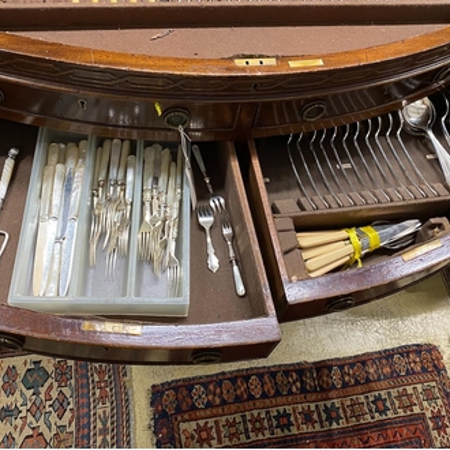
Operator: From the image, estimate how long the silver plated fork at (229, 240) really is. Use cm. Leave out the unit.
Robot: 14.5
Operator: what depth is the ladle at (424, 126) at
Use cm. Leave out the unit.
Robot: 128.2
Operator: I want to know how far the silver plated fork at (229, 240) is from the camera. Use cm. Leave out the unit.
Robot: 115.2
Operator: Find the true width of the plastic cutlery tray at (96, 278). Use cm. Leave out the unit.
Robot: 25.7
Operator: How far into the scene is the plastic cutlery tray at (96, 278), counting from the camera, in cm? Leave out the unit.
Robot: 112.7
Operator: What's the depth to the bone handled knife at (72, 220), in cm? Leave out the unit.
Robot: 113.1
